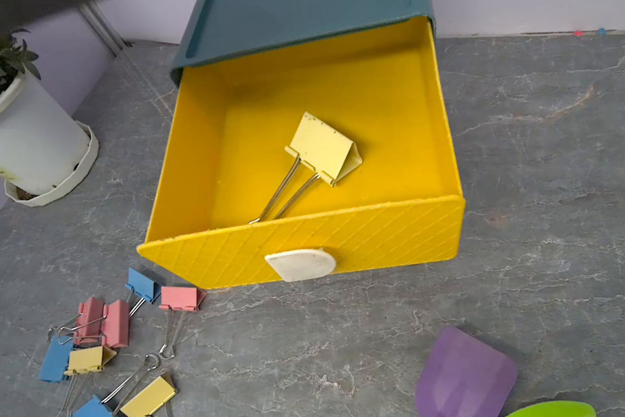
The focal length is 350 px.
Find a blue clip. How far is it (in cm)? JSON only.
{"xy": [55, 359], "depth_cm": 42.4}
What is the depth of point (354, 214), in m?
0.183
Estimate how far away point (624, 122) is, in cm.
41.9
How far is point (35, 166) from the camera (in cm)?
53.6
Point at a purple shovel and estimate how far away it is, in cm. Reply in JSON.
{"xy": [469, 375], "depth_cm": 31.8}
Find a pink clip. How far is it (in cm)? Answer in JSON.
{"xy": [115, 323], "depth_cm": 41.9}
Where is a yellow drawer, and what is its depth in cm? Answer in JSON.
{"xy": [364, 79], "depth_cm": 29.8}
